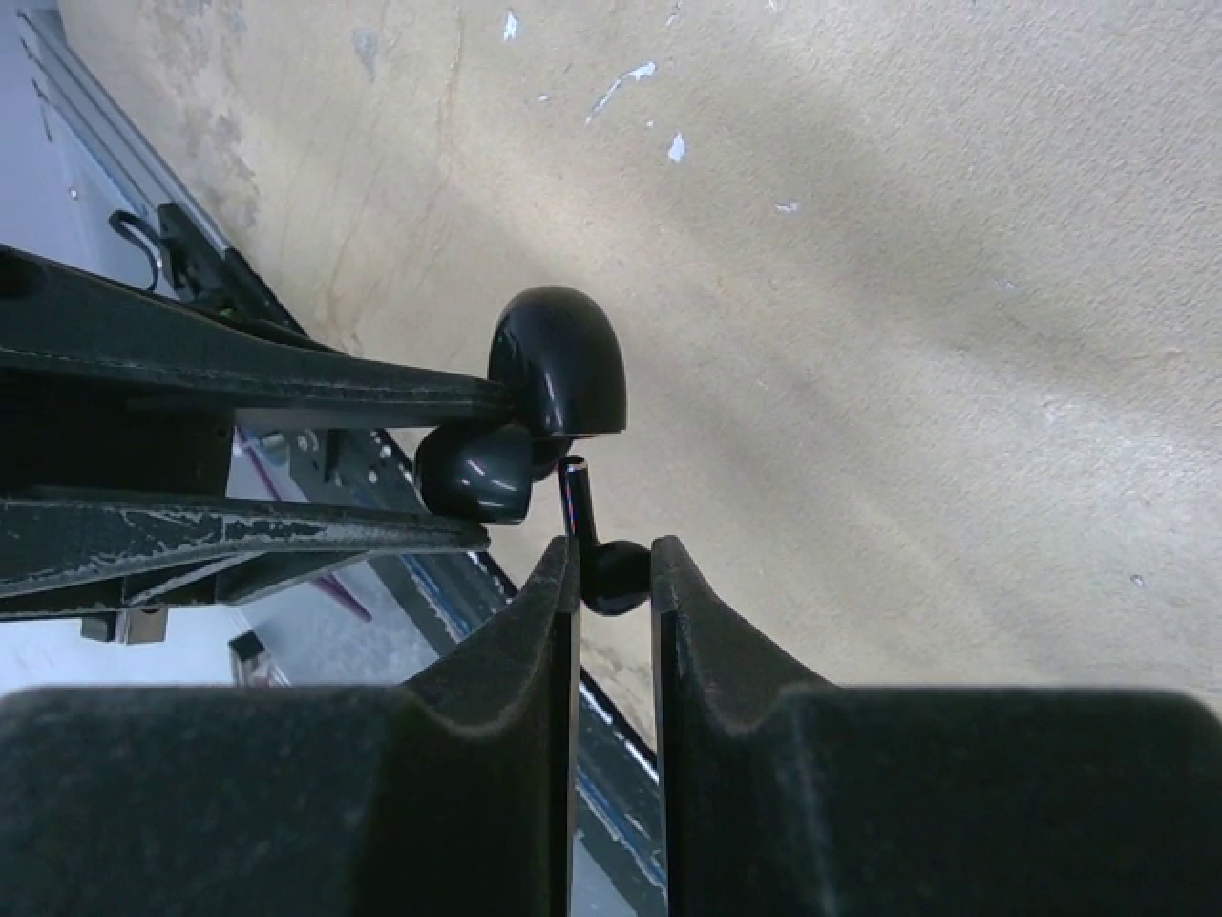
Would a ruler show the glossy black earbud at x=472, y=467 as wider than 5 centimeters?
No
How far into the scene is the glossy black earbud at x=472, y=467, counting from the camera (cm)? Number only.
13.4
